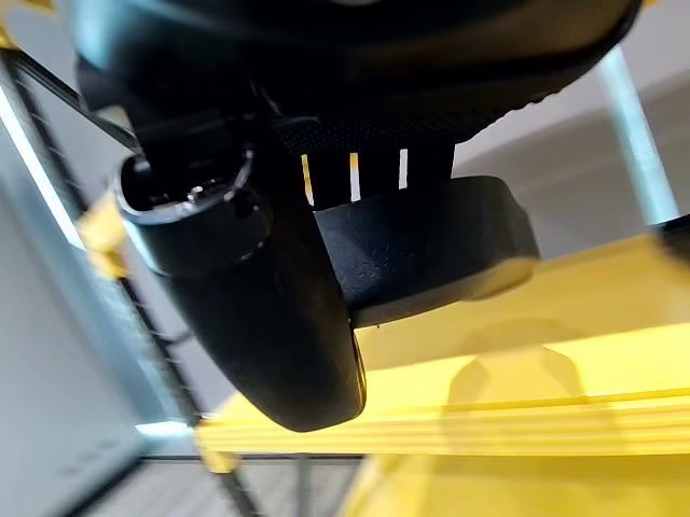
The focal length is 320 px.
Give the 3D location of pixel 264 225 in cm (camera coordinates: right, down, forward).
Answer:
(-1.3, -0.7, 5.3)

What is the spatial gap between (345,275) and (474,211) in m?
0.036

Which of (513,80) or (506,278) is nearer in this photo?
(513,80)

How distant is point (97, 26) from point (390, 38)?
37mm

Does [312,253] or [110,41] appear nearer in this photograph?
[110,41]

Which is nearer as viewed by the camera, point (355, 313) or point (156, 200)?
point (156, 200)

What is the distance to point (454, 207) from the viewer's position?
0.268 ft

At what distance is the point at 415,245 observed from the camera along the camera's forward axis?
0.260 ft

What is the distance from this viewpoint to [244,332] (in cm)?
6.1

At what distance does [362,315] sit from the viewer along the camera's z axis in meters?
0.076

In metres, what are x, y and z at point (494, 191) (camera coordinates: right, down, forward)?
(0.040, -0.020, 0.086)

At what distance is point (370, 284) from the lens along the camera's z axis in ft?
0.251

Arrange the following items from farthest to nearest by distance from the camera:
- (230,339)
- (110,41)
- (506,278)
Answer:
(506,278), (230,339), (110,41)

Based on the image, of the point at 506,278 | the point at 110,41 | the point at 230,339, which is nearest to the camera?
the point at 110,41

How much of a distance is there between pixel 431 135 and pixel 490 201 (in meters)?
0.029

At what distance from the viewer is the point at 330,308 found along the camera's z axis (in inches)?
2.64

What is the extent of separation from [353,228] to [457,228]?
0.026m

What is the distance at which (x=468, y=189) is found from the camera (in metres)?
0.084

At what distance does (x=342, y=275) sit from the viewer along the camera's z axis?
78 millimetres

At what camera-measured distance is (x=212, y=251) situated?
52mm

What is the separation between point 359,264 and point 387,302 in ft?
0.037

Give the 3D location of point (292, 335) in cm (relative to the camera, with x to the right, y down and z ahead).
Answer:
(-1.0, 1.3, 6.3)
